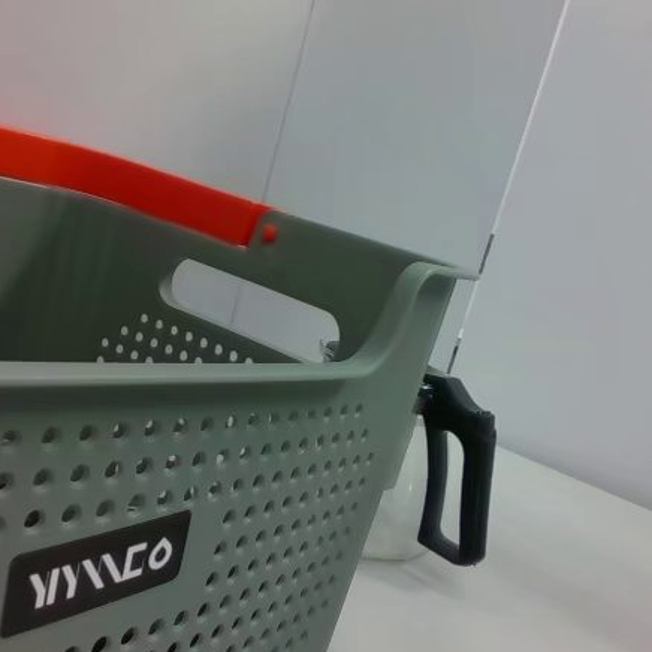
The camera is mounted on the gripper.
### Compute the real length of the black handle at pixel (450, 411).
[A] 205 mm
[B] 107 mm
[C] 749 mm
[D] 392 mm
[B]

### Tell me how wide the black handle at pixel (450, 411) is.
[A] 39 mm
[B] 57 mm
[A]

